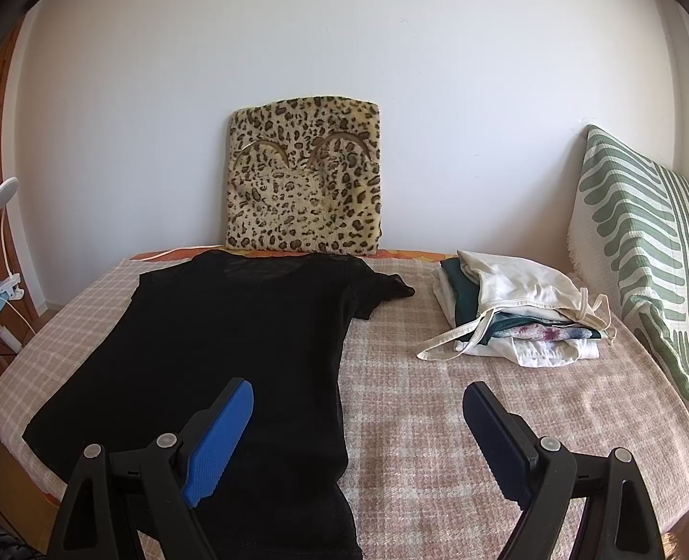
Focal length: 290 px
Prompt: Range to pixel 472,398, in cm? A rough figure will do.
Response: Somewhere near 9 centimetres.

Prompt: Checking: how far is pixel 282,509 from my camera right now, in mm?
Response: Looks like 163 millimetres.

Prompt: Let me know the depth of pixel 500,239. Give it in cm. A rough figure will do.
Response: Depth: 70 centimetres.

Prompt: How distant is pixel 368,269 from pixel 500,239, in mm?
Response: About 420 millimetres.

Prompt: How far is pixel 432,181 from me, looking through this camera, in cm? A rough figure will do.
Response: Close to 66 centimetres.

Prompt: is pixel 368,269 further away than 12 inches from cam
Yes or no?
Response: Yes.

